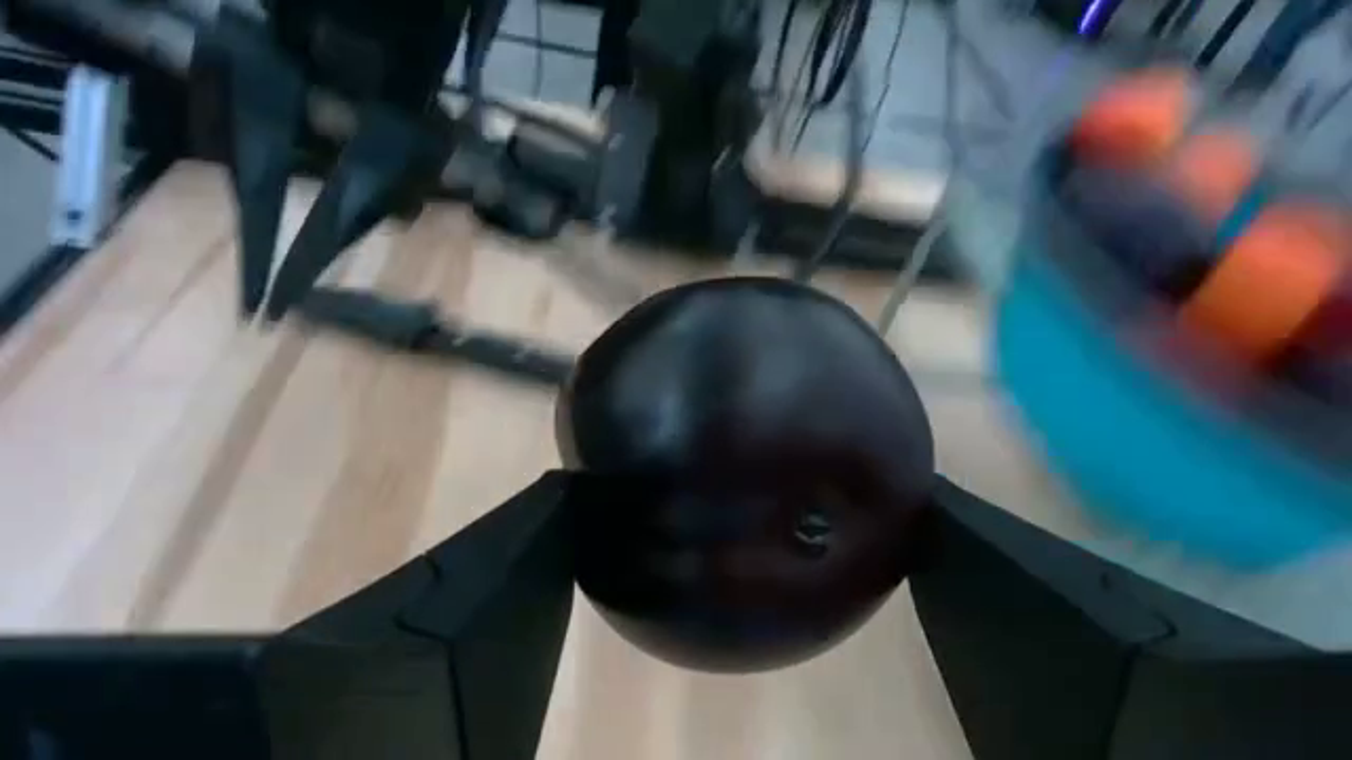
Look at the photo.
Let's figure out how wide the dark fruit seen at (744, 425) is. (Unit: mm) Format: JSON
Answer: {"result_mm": 47}
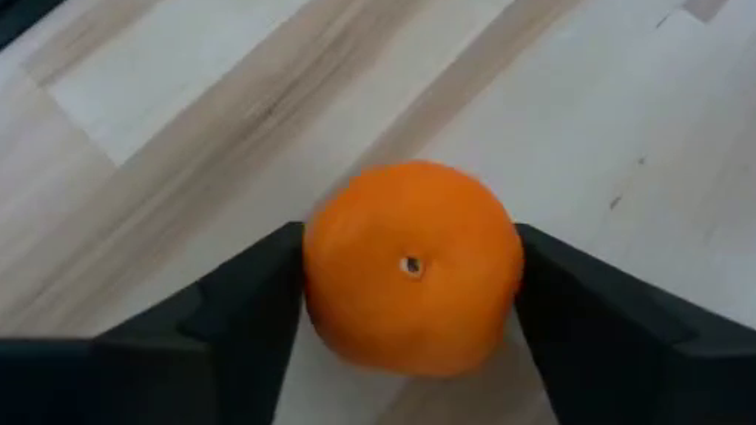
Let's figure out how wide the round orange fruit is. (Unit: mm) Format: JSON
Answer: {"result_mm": 38}
